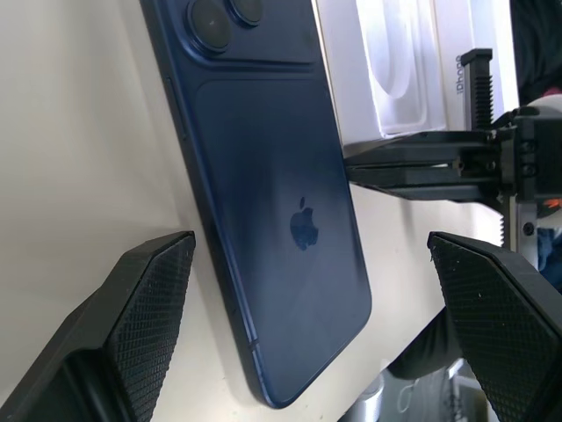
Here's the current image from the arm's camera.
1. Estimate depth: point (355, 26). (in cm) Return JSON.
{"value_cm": 15.2}
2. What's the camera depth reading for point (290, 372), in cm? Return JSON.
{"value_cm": 12.1}
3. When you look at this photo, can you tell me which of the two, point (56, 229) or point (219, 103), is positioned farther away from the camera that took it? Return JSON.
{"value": "point (219, 103)"}
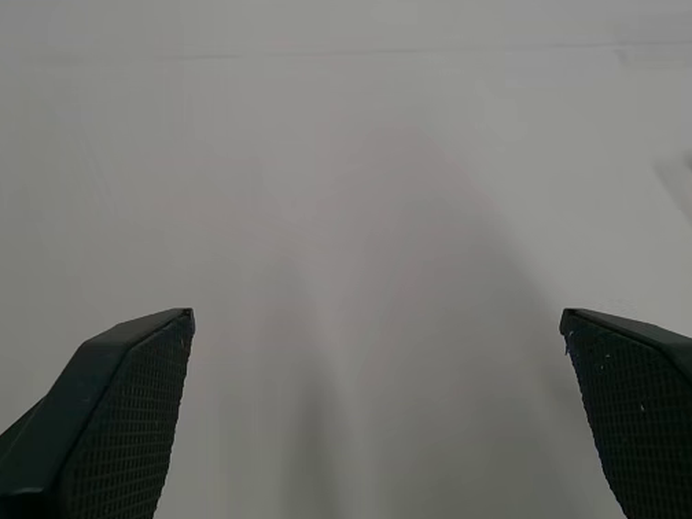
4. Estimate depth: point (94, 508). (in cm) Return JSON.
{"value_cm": 5.9}
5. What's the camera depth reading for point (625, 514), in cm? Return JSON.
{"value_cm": 8.0}
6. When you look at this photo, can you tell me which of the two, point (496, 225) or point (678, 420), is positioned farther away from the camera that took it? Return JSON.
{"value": "point (496, 225)"}
